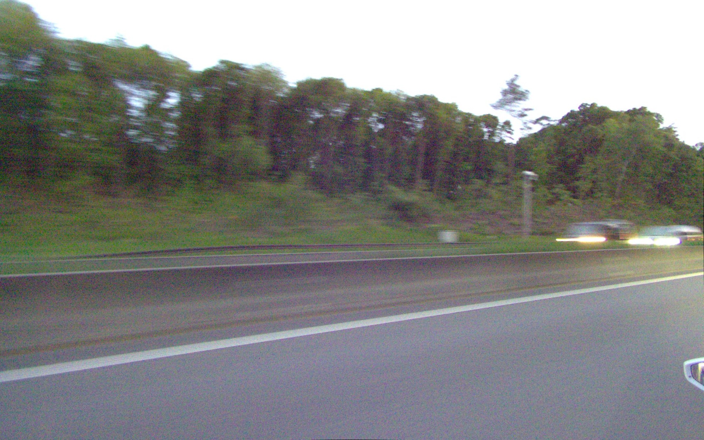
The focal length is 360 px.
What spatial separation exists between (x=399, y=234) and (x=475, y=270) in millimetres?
27738

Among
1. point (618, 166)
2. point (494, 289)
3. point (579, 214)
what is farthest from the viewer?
point (618, 166)

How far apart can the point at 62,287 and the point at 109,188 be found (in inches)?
2229

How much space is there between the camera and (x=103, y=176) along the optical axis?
53587 mm

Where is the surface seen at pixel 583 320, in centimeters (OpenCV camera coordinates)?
(371, 152, 586)

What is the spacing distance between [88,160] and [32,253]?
34226 millimetres

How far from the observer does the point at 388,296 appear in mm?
6505

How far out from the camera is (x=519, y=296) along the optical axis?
7718 millimetres

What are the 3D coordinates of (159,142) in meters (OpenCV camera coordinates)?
(-28.76, -11.32, 53.11)

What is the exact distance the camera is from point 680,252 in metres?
13.6

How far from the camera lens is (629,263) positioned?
1149cm

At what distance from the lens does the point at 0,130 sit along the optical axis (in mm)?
43013

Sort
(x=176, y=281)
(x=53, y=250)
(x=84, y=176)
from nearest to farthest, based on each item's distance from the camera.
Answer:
(x=176, y=281), (x=53, y=250), (x=84, y=176)

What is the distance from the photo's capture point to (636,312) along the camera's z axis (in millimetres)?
6480

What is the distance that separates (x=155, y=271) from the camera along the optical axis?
574cm

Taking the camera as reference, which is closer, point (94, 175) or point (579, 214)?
point (94, 175)

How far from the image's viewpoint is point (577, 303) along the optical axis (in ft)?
23.4

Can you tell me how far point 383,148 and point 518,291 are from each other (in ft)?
221

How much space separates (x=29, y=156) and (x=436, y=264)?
5697cm

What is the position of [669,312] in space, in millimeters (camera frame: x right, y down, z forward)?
(5708, 1562, 6551)

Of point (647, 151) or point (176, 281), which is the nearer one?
point (176, 281)

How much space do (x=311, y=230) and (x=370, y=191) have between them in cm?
4219

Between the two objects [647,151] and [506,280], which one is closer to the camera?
[506,280]
